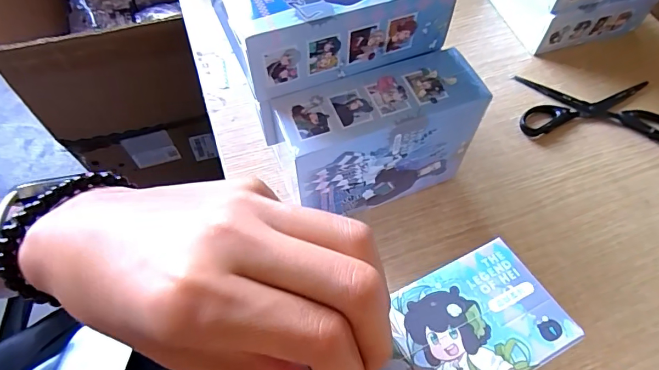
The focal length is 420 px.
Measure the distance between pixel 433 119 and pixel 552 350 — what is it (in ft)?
0.542

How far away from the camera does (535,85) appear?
44.8cm

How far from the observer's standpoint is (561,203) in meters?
0.380

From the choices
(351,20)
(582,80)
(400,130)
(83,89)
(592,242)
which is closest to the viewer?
(351,20)

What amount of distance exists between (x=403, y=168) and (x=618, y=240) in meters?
0.207

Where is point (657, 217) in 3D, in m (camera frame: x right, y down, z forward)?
(0.300, 0.030, 0.370)

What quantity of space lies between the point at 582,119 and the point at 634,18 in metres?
0.161

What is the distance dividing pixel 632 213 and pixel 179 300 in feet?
1.321

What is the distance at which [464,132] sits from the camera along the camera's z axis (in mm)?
325

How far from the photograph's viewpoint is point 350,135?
27.7 centimetres

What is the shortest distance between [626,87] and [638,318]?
0.256 meters

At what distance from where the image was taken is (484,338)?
0.574 ft

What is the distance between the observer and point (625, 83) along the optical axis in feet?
1.463

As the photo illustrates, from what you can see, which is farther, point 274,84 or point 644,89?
point 644,89

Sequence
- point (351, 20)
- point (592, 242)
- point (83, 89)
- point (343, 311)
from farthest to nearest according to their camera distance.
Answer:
point (83, 89) > point (592, 242) > point (351, 20) > point (343, 311)

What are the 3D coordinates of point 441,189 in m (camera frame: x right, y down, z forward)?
(0.105, 0.004, 0.390)

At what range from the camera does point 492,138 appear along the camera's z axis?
413mm

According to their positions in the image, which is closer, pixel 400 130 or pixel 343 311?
pixel 343 311

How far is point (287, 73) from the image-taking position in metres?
0.276

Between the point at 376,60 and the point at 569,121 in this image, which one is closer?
the point at 376,60

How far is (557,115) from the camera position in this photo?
41.9cm

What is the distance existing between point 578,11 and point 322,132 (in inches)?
13.49

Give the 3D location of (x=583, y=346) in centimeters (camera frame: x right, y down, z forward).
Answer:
(19.2, 12.2, 31.3)
